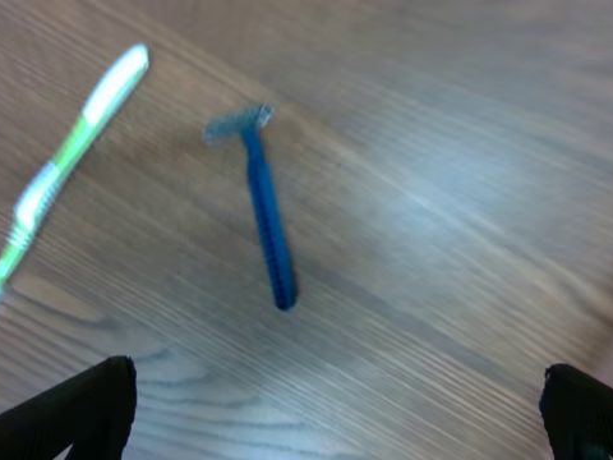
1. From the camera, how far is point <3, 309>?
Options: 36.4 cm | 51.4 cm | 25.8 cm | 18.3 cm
25.8 cm
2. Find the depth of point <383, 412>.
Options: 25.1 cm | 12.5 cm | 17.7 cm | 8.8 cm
25.1 cm
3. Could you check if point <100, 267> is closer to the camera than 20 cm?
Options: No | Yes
No
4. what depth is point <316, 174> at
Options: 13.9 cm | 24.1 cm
24.1 cm
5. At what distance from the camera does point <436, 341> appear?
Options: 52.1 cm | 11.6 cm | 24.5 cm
24.5 cm
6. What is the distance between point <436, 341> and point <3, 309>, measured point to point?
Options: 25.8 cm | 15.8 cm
25.8 cm
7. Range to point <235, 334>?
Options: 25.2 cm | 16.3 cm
25.2 cm
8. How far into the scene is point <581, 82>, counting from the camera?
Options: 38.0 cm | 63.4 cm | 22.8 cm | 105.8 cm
22.8 cm
